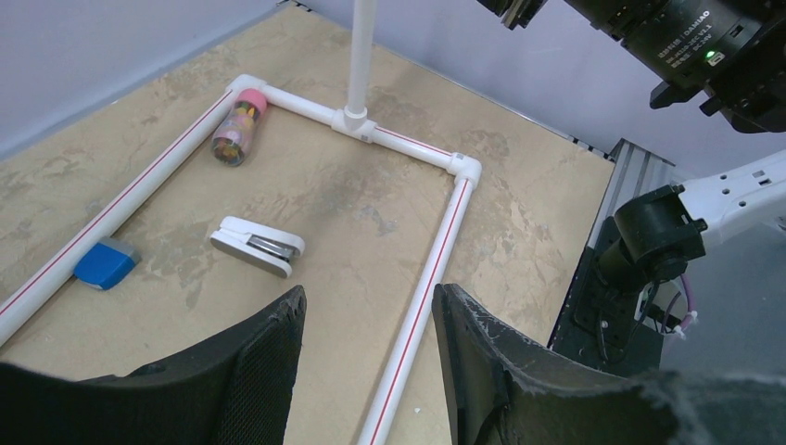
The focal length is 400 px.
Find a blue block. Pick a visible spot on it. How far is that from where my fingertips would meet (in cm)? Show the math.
Where the fingertips would meet: at (378, 294), depth ≈ 14.8 cm
Blue block: at (105, 264), depth ≈ 42.5 cm
Ahead = object depth - fingertip depth = 42.5 - 14.8 = 27.7 cm
Right of the fingertips ≈ -30.9 cm
Down from the fingertips ≈ 1.6 cm
Total distance = √(ahead² + right² + down²) = √(27.7² + (-30.9)² + 1.6²) = 41.5 cm
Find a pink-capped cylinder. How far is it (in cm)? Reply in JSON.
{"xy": [238, 125], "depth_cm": 53.8}
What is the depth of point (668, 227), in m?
0.408
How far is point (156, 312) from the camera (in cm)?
42.5
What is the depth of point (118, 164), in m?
0.523
